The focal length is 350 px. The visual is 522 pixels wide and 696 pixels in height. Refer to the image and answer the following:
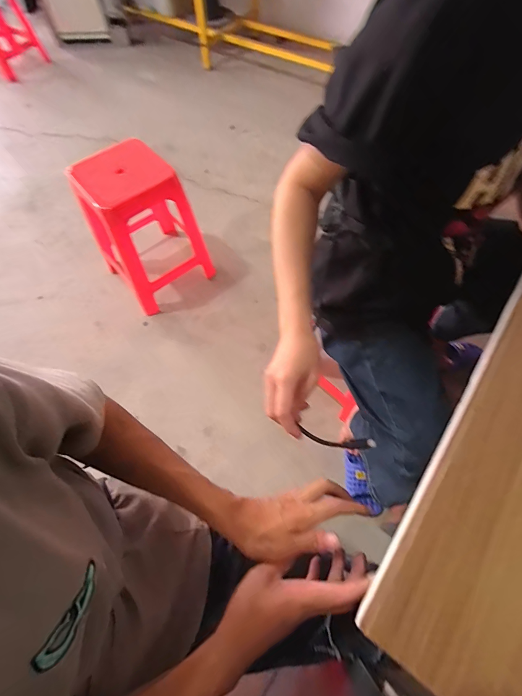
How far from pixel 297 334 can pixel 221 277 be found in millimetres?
1033

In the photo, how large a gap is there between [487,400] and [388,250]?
0.28 m

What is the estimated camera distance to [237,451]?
110.6 cm

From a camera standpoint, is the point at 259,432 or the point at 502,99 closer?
the point at 502,99

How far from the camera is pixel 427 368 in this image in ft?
1.94

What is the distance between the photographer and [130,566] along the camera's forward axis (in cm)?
39.0

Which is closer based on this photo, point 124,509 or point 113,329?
point 124,509

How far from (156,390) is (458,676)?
1.11 meters

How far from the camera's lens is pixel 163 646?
0.37m

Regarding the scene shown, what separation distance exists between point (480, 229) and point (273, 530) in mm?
605

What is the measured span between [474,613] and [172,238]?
5.083 ft

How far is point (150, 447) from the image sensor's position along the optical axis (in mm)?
396

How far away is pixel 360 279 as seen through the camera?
1.928ft

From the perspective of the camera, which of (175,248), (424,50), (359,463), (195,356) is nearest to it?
(424,50)

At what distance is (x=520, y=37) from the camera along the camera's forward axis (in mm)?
360

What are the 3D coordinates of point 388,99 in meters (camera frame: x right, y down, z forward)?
(0.128, -0.249, 0.349)

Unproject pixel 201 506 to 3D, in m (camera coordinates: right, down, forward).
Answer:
(-0.067, 0.179, 0.392)

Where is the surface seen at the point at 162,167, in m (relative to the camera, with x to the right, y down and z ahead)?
(-0.293, -0.538, 1.033)

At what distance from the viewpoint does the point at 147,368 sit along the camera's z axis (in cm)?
127.1

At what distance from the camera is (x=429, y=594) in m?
0.29

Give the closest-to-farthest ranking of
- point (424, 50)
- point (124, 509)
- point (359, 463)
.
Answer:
point (424, 50) < point (124, 509) < point (359, 463)

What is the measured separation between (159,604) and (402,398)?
460mm

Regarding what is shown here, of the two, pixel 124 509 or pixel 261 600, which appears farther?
pixel 124 509
